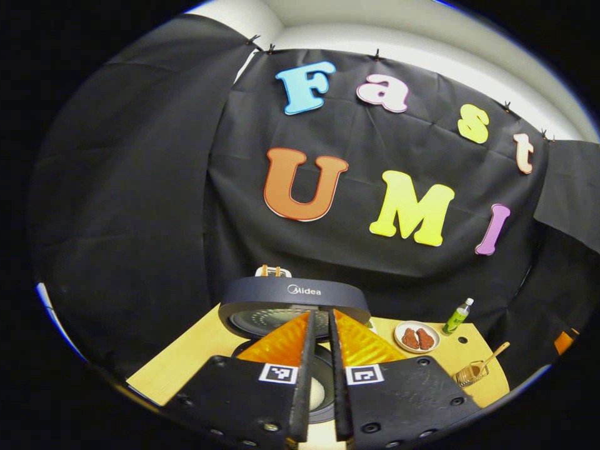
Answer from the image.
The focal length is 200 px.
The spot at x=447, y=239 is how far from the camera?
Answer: 65.6 cm
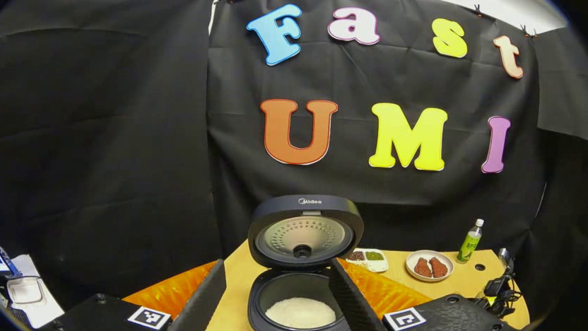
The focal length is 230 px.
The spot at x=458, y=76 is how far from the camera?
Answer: 69.1 cm
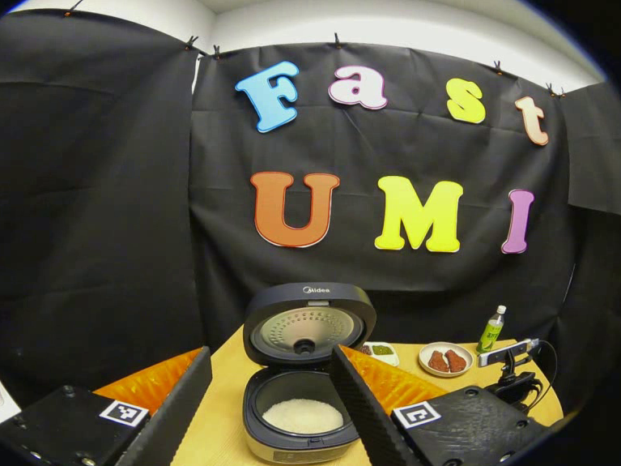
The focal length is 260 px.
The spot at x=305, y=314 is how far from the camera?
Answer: 37.3 cm
